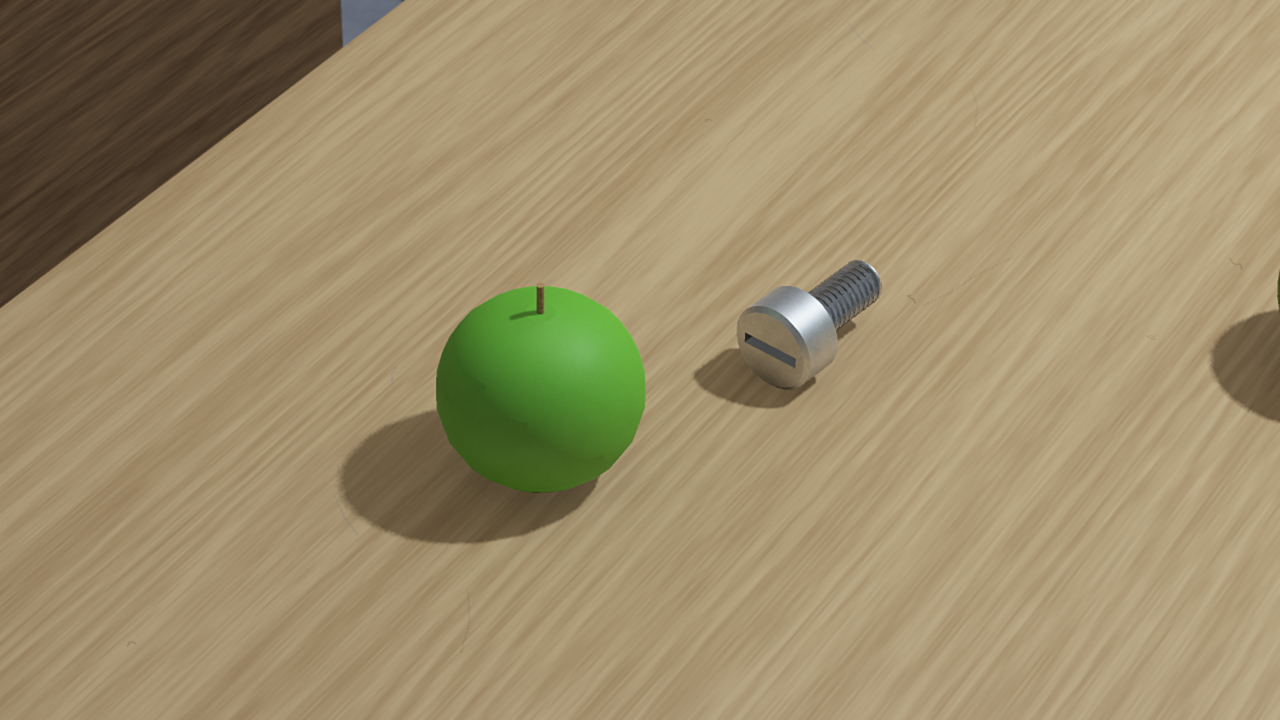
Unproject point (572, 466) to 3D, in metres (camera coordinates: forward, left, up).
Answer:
(0.956, 0.020, -0.032)

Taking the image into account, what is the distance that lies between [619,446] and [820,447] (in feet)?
0.24

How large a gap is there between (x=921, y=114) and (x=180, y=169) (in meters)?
0.63

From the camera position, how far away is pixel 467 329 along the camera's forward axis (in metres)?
0.96

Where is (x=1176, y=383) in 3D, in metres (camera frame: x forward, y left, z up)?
(1.032, -0.175, -0.008)

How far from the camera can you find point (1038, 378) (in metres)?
1.03

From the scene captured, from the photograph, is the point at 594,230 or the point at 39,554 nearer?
the point at 39,554

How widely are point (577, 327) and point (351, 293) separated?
0.13 metres

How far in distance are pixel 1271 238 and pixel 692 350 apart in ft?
0.70

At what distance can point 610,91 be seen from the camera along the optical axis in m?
1.16

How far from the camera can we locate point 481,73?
117.0cm

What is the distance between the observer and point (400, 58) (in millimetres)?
1177

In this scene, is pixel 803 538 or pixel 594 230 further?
pixel 594 230

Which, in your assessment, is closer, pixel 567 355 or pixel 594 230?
pixel 567 355

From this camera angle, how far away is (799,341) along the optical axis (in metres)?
1.01

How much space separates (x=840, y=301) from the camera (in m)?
1.03

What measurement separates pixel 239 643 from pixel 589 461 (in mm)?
118

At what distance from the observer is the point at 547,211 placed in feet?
3.61

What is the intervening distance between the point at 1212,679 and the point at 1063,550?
0.07 metres

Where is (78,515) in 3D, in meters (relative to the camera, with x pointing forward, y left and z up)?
(0.971, 0.172, -0.048)

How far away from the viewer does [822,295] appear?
3.374 ft
